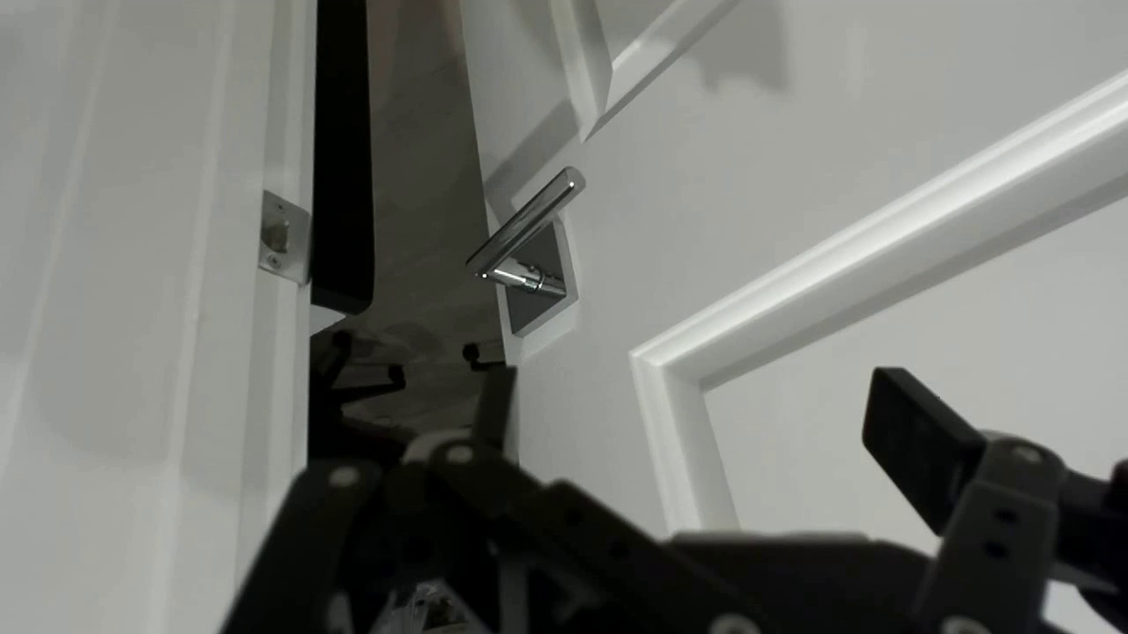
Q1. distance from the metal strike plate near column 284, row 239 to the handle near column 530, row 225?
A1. approx 154 millimetres

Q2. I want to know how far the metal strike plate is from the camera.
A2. Around 404 millimetres.

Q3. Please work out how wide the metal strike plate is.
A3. Something like 32 millimetres.

